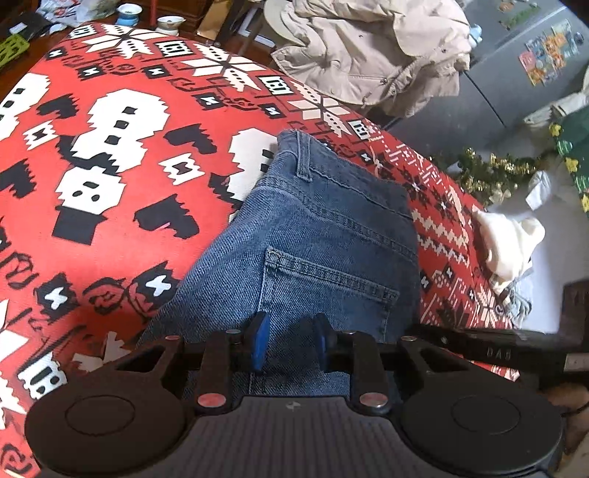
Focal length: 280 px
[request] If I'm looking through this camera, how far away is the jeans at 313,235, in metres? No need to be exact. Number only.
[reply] 0.19
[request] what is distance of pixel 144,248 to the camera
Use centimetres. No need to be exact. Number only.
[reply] 15
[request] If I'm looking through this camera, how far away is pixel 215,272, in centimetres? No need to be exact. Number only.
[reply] 15
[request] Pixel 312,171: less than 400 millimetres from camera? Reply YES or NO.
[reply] YES
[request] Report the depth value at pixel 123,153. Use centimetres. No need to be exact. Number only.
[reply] 16
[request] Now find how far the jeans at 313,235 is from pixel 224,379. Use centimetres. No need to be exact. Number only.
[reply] 13
